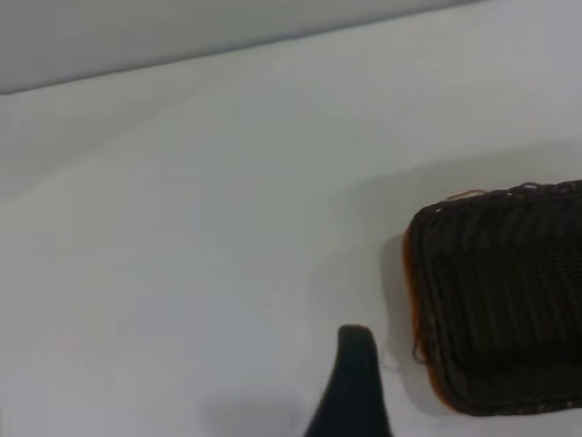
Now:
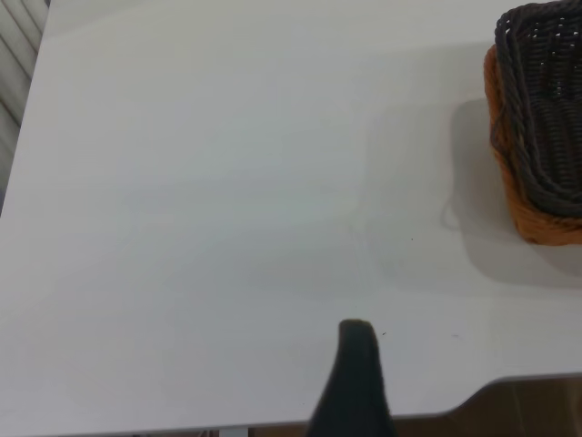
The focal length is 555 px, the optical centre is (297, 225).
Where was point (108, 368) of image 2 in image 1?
out of view
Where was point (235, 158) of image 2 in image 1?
[195, 328]
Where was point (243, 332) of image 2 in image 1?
out of view
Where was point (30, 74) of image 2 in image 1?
out of view
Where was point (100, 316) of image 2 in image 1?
out of view
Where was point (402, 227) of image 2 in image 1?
hidden
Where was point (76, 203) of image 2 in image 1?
[61, 394]
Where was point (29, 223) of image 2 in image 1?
[24, 421]
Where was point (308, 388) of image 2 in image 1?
out of view
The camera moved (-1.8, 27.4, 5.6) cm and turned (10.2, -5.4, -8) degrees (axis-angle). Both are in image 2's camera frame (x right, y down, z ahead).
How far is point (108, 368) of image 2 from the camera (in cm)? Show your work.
Same point in image 1: out of view, so can't triangulate
Depth ≈ 44.7 cm
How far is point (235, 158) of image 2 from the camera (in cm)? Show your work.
Same point in image 1: (195, 328)
Lens distortion: small
Corrected for the turn = (195, 328) rotated by (-10.2, 5.4, 8) degrees = (224, 420)
Parallax in y = 420 - 158 = 262 px
Pixels from centre = 420 - 225 = 195 px
Depth = (focal length · move down - pixels from centre · move ahead) / parallax = (555 · 27.4 - 195 · 5.6) / 262 = (15207 - 1092) / 262 = 14115 / 262 = 53.9 cm
